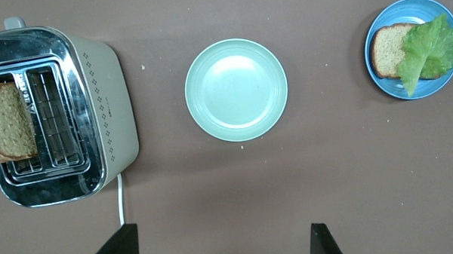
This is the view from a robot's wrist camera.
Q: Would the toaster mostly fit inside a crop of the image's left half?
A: yes
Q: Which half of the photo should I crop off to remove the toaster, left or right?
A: left
